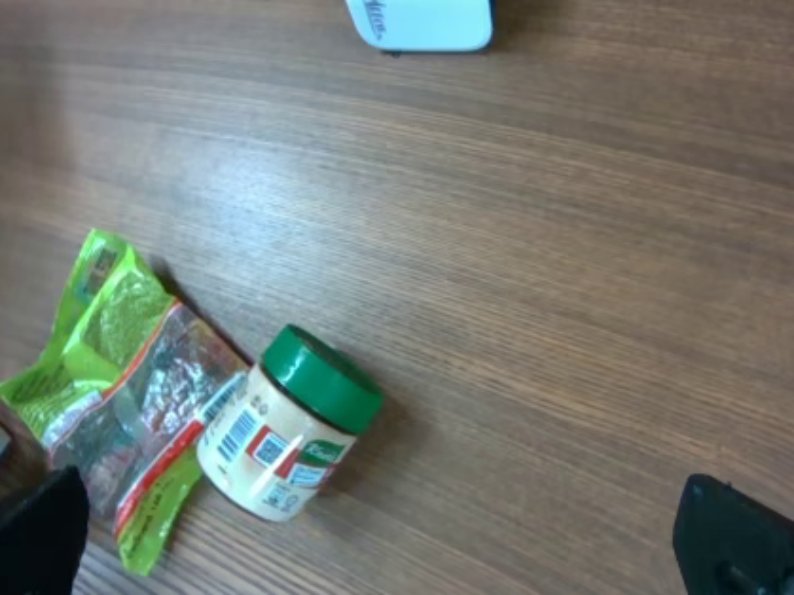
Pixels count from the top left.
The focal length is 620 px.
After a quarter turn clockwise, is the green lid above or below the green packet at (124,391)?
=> below
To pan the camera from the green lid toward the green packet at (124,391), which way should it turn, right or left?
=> left
